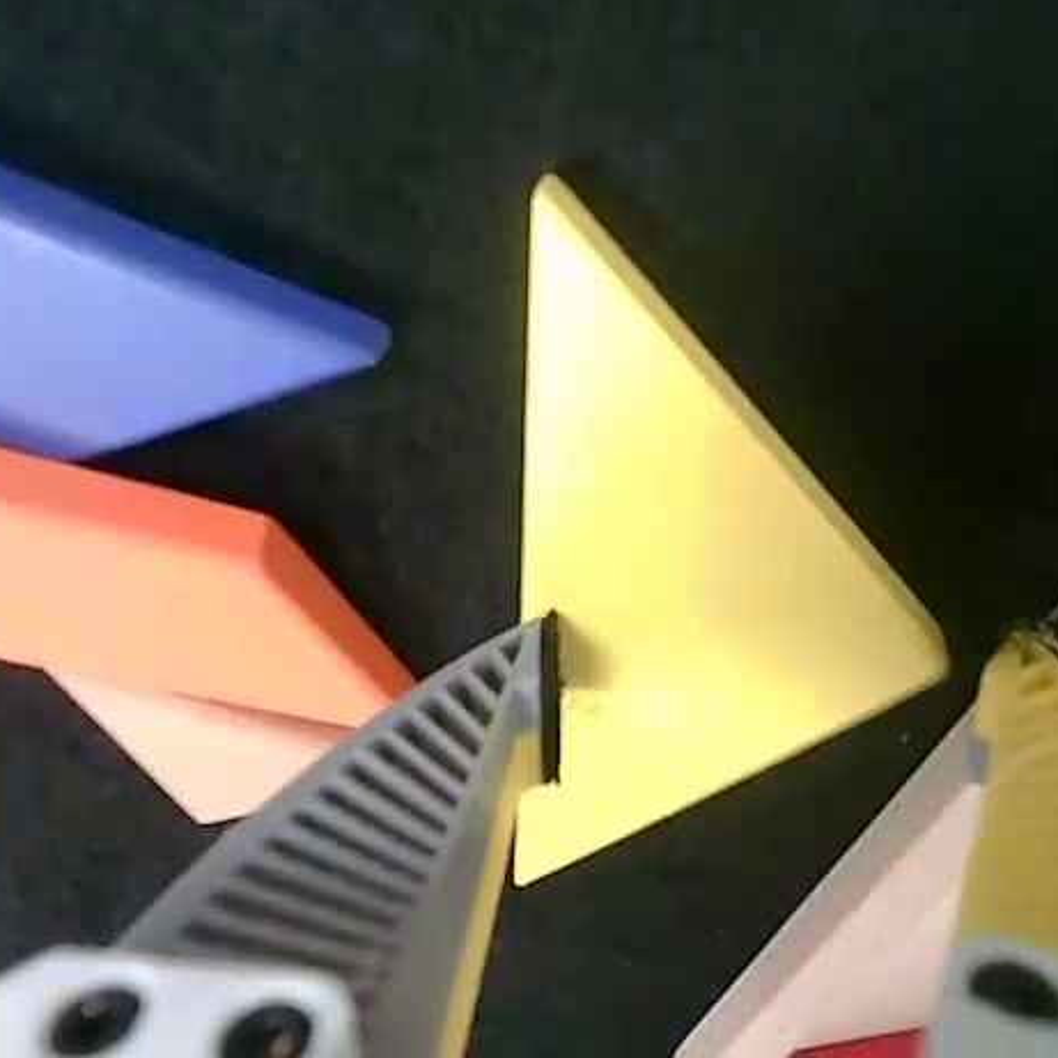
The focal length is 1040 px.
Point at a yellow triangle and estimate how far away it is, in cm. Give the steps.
Position in the image: (678, 579)
Edge pixels: (521, 529), (863, 536)
Size in pixels = sqrt((863 - 521)**2 + (536 - 529)**2) = 342 px
Actual size ~ 3.8 cm
Depth = focal length * actual size / size in pixels = 1040 * 3.8 / 342 = 11.6 cm
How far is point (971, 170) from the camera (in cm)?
9.7
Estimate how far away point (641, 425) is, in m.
0.107
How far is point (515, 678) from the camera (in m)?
0.111
